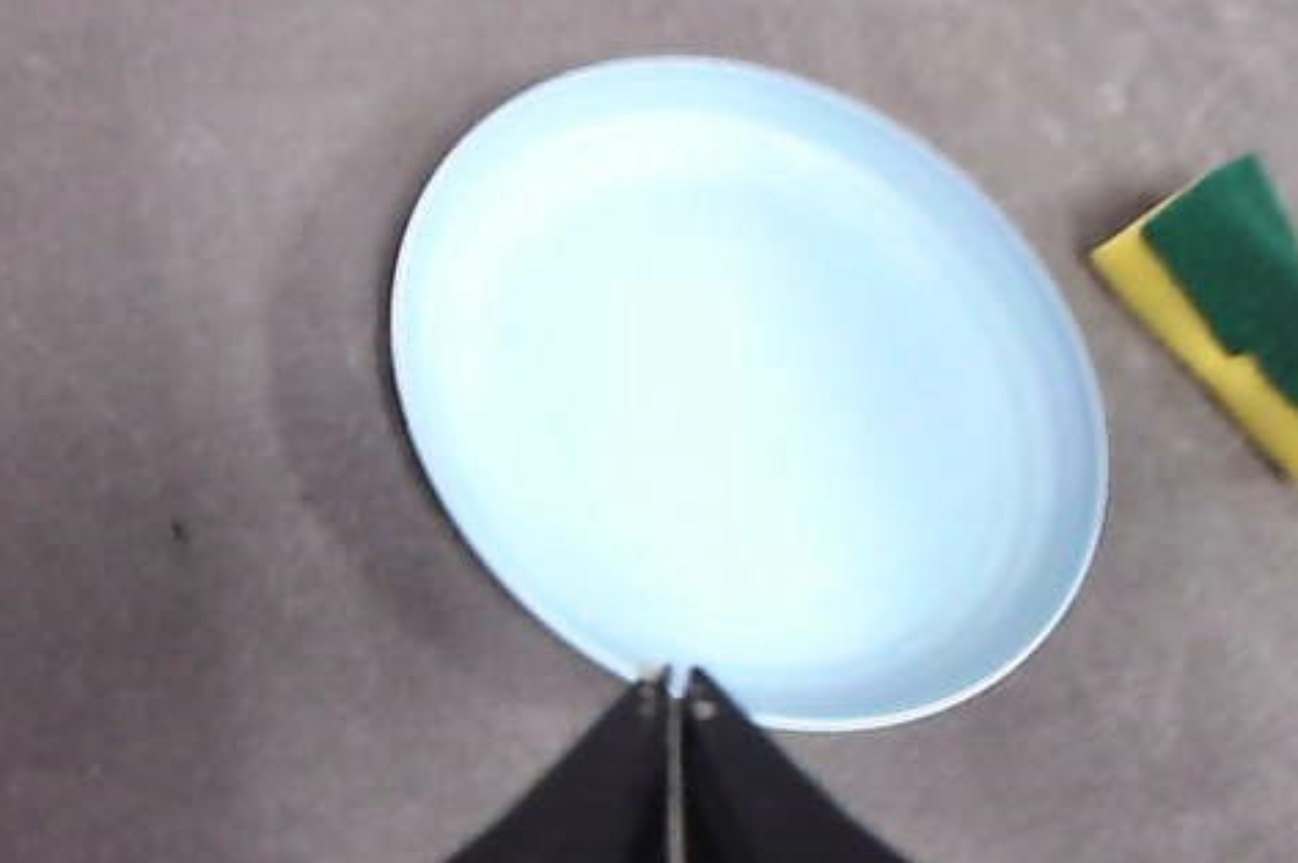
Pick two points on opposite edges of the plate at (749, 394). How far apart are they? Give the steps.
True size ~ 20.2 cm
Edge pixels: (396, 270), (1101, 510)
Size in pixels = sqrt((1101 - 396)**2 + (510 - 270)**2) = 745 px
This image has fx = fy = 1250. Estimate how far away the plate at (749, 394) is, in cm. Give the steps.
Distance from the camera = focal length * true size / size in pixels = 1250 * 20.2 / 745 = 33.9 cm
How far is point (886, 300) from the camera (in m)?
0.380
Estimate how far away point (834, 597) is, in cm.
32.8
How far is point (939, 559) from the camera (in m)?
0.343
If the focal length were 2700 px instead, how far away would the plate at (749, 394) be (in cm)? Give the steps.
Distance from the camera = focal length * true size / size in pixels = 2700 * 20.2 / 745 = 73.2 cm
